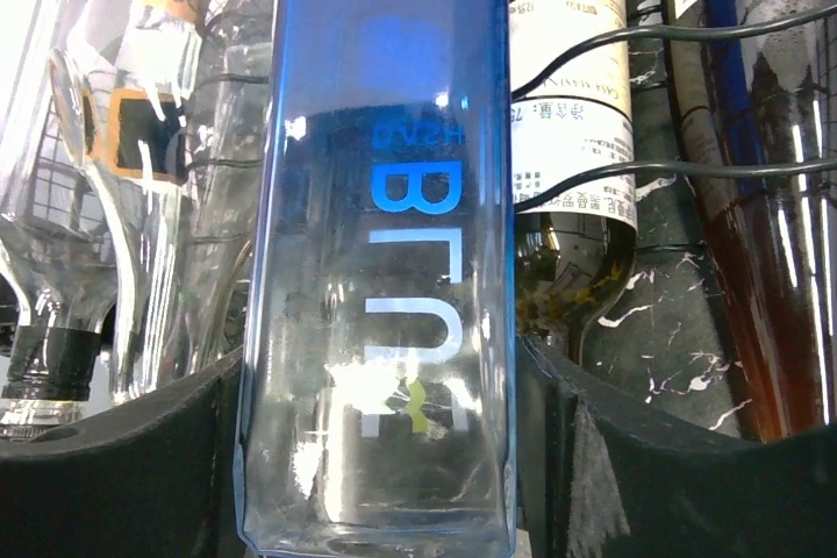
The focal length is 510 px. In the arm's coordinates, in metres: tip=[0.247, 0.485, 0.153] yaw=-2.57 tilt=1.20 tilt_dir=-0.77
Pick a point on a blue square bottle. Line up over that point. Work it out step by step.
Blue square bottle: pixel (378, 233)
Where the gripper would land: (397, 343)
Gap right in the picture ≈ 0.020 m (measured in the arm's xy plane; from this camera angle, the point appears left of the landing spot)
Gap up in the picture ≈ 0.019 m
Picture right, in the arm's axes = (cos(yaw), sin(yaw)) = (cos(-2.57), sin(-2.57)) = (-0.841, -0.541)
Picture up, in the arm's axes = (-sin(yaw), cos(yaw)) = (0.541, -0.841)
Move = gap right * picture right + gap up * picture up = 0.020 * (-0.841, -0.541) + 0.019 * (0.541, -0.841) = (-0.007, -0.027) m
Target = tip + move = (0.247, 0.485) + (-0.007, -0.027) = (0.240, 0.458) m
Length of the move = sqrt((-0.007)^2 + (-0.027)^2) = 0.028 m
Already lined up (within 0.02 m)? 0.028 >= 0.02, so no
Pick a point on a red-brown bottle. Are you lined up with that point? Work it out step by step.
Red-brown bottle: pixel (798, 290)
Where the gripper would land: (397, 343)
Gap right in the picture ≈ 0.108 m
Gap up in the picture ≈ 0.018 m
Picture right, in the arm's axes = (cos(yaw), sin(yaw)) = (cos(-2.57), sin(-2.57)) = (-0.841, -0.541)
Picture up, in the arm's axes = (-sin(yaw), cos(yaw)) = (0.541, -0.841)
Move = gap right * picture right + gap up * picture up = 0.108 * (-0.841, -0.541) + 0.018 * (0.541, -0.841) = (-0.081, -0.074) m
Target = tip + move = (0.247, 0.485) + (-0.081, -0.074) = (0.166, 0.411) m
Length of the move = sqrt((-0.081)^2 + (-0.074)^2) = 0.110 m
Lined up (within 0.02 m)? 0.110 >= 0.02, so no
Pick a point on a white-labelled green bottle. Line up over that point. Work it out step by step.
White-labelled green bottle: pixel (570, 128)
Where the gripper would land: (397, 343)
Gap right in the picture ≈ 0.046 m
Gap up in the picture ≈ 0.083 m
Picture right, in the arm's axes = (cos(yaw), sin(yaw)) = (cos(-2.57), sin(-2.57)) = (-0.841, -0.541)
Picture up, in the arm's axes = (-sin(yaw), cos(yaw)) = (0.541, -0.841)
Move = gap right * picture right + gap up * picture up = 0.046 * (-0.841, -0.541) + 0.083 * (0.541, -0.841) = (0.006, -0.095) m
Target = tip + move = (0.247, 0.485) + (0.006, -0.095) = (0.253, 0.390) m
Length of the move = sqrt(0.006^2 + (-0.095)^2) = 0.095 m
Already lined up (within 0.02 m)? 0.095 >= 0.02, so no
